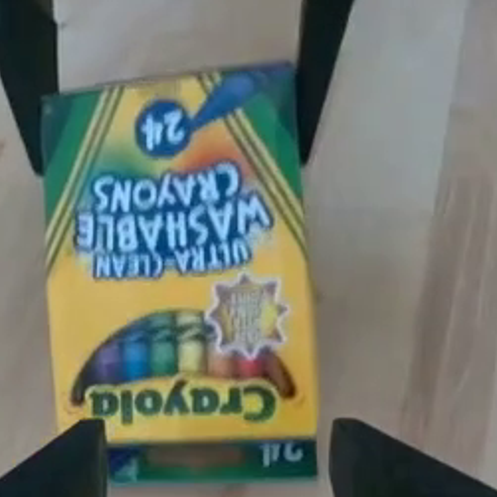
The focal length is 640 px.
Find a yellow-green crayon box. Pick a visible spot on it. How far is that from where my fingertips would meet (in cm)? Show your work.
Where the fingertips would meet: pixel (222, 450), depth ~ 11.0 cm
Yellow-green crayon box: pixel (183, 333), depth ~ 16.7 cm
Forward = object depth - fingertip depth = 16.7 - 11.0 = 5.7 cm
Right of the fingertips ~ -0.5 cm
Down from the fingertips ~ -2.0 cm
Total distance = sqrt(forward**2 + right**2 + down**2) = sqrt(5.7**2 + (-0.5)**2 + (-2.0)**2) = 6.1 cm
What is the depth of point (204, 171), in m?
0.166
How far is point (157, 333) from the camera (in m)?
0.168
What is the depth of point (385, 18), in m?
0.296
